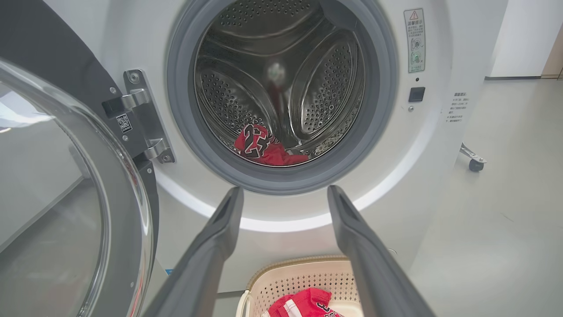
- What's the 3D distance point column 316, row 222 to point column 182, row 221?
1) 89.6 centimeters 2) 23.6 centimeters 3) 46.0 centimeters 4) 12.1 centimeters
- 2
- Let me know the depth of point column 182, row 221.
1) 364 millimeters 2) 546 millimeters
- 1
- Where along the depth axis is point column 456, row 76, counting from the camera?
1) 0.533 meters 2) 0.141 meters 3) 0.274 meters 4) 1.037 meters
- 3
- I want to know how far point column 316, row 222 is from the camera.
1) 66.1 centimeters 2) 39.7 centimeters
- 2
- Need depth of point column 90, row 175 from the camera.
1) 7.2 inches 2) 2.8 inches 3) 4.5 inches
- 1
